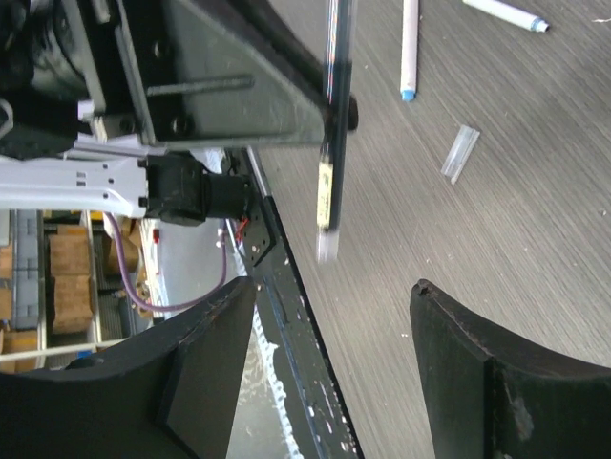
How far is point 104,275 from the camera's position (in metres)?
4.210

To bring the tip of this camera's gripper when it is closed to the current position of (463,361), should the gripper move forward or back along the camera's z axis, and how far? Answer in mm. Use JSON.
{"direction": "back", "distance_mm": 65}

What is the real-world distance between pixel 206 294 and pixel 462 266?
1.622 feet

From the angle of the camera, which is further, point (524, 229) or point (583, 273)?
point (524, 229)

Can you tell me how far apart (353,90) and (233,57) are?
0.953ft

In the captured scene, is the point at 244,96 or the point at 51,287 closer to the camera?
the point at 244,96

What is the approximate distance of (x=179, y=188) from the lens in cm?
51.9

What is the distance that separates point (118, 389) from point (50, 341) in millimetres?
4135

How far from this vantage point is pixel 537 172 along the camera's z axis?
10.41 inches

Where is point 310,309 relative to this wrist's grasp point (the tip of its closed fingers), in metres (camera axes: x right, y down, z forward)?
(-0.002, 0.074, 0.340)

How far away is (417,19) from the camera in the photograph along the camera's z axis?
0.352m

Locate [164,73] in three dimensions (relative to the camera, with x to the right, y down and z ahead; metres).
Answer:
(-0.056, -0.063, 0.171)

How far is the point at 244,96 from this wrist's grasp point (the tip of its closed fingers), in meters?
0.079

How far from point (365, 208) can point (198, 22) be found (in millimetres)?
273

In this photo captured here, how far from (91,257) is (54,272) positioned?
1.027ft

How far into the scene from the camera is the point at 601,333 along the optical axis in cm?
23.0

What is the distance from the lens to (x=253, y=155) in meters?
0.603

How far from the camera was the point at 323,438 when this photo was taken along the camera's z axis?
45.2 centimetres

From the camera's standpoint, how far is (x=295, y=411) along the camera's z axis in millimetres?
498

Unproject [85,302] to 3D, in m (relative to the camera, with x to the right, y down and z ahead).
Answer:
(-1.887, 0.631, 3.687)

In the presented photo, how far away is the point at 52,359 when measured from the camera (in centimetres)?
353.2

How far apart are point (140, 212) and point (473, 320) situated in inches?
18.40

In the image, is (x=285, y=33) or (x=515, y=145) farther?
(x=515, y=145)

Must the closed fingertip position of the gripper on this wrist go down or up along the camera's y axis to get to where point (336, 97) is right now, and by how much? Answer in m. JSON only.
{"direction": "up", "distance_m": 0.066}

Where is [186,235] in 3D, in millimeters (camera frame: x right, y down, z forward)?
(-230, 12, 828)

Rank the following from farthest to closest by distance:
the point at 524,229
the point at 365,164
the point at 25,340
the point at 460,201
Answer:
the point at 25,340
the point at 365,164
the point at 460,201
the point at 524,229

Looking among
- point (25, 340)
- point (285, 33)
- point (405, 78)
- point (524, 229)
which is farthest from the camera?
point (25, 340)
